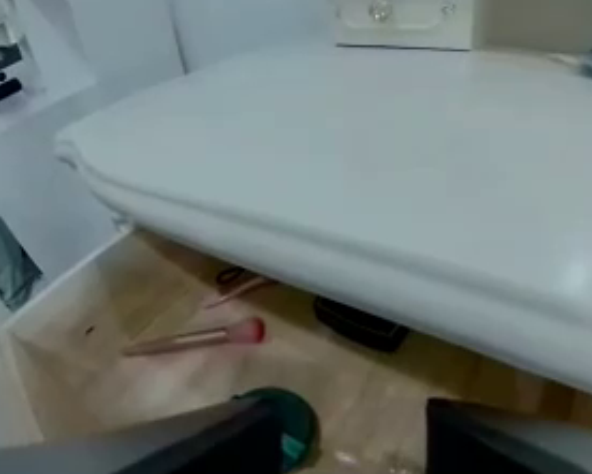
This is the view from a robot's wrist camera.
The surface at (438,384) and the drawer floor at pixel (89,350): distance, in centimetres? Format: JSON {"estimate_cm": 24.7}
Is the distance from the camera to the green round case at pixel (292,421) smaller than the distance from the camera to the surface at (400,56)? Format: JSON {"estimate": true}
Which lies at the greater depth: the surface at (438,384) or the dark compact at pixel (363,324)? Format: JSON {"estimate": "dark compact at pixel (363,324)"}
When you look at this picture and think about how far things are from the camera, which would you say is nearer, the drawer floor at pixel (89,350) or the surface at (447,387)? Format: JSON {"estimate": "surface at (447,387)"}
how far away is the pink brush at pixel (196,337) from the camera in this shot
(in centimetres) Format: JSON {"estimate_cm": 23.1}
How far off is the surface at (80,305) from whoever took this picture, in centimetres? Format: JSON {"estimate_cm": 21.1}
